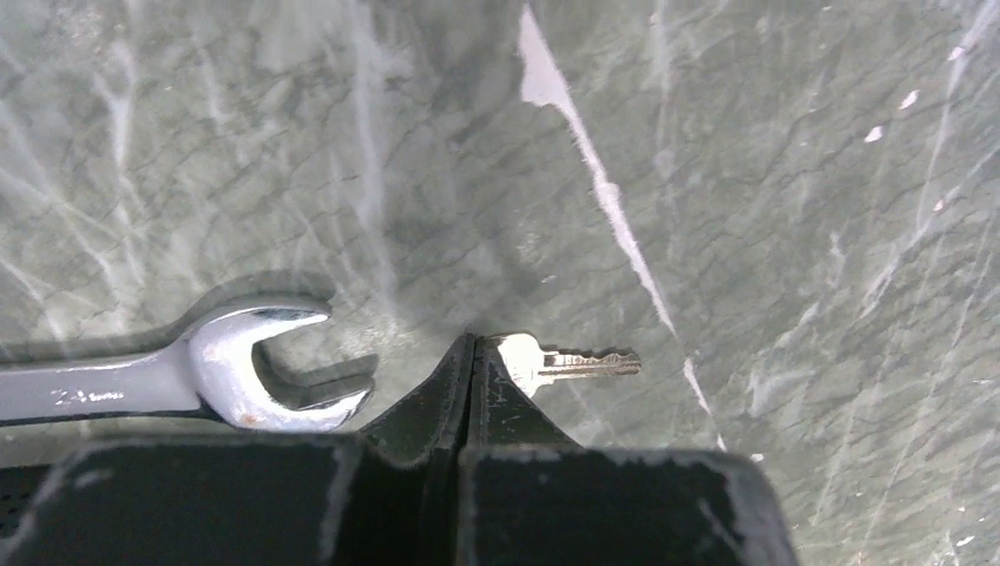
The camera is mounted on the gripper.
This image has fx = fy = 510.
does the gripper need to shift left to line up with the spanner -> Yes
